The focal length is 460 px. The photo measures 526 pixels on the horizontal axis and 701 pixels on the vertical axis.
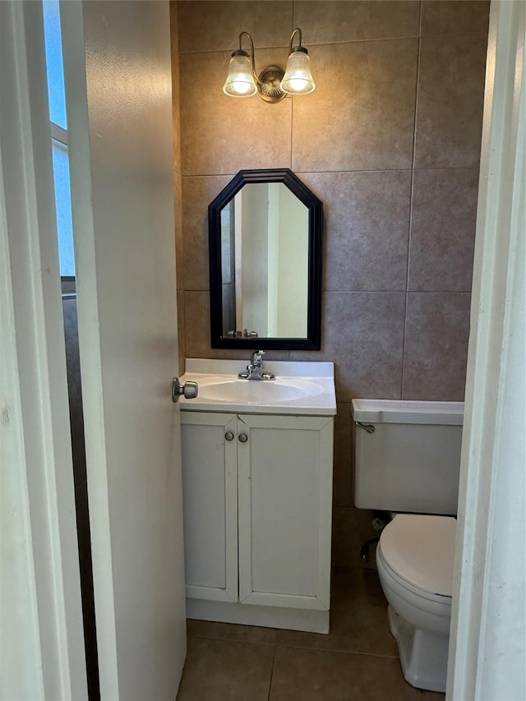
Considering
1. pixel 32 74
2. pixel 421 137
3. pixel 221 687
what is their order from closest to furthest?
pixel 32 74, pixel 221 687, pixel 421 137

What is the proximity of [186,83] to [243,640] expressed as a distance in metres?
2.16

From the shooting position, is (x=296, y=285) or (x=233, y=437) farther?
(x=296, y=285)

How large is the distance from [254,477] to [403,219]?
115cm

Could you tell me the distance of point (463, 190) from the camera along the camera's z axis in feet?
5.78

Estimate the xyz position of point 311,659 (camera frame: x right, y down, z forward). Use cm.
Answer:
(17, 108, 160)

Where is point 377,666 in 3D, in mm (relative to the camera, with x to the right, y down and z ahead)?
(393, 1083, 1571)

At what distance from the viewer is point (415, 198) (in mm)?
1793

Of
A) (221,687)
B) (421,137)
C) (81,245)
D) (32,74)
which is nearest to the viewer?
(32,74)

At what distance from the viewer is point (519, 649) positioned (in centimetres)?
60

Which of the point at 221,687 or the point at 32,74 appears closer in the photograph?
the point at 32,74

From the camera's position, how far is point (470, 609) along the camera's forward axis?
0.69 metres

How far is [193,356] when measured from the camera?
202 cm

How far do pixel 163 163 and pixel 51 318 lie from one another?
0.64 m

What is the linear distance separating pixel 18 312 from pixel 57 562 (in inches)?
15.4

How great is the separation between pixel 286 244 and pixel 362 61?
735 mm

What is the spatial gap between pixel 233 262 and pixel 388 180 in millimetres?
694

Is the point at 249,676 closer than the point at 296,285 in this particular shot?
Yes

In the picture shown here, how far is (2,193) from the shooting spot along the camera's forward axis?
612 millimetres

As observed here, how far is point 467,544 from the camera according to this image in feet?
2.26

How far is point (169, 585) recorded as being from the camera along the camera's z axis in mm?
1288

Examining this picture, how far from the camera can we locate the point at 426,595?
1.32 m

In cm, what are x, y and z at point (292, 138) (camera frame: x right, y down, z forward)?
(12, -84, 182)
